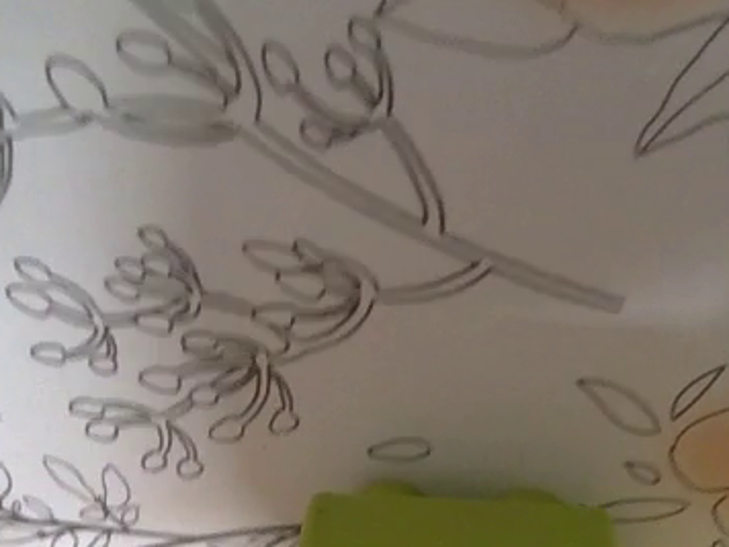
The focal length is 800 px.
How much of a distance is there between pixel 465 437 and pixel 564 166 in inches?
1.25

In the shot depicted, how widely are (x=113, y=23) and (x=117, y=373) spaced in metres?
0.037

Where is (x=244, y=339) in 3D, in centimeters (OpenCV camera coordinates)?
(-1.2, 0.7, 8.4)

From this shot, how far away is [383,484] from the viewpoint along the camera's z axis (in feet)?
0.296

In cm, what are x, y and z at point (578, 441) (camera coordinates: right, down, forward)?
(2.3, 1.8, 8.3)

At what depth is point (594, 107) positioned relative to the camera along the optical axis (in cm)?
6.8

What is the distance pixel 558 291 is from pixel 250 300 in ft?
0.100

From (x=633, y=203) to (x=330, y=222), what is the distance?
0.028m

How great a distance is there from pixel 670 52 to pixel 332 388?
0.152ft

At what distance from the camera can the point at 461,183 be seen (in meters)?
0.073

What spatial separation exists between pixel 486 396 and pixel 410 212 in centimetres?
2.2

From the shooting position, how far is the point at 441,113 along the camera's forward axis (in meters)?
0.070

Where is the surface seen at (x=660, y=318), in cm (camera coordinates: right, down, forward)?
(2.9, 0.4, 7.5)

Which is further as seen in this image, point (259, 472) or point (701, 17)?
point (259, 472)

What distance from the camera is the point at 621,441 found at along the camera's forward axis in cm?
8.2

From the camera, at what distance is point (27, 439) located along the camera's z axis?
0.095 meters

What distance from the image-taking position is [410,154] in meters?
0.072

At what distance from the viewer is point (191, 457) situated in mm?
93

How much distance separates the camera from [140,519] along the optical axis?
0.323 feet

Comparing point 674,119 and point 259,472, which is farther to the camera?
point 259,472
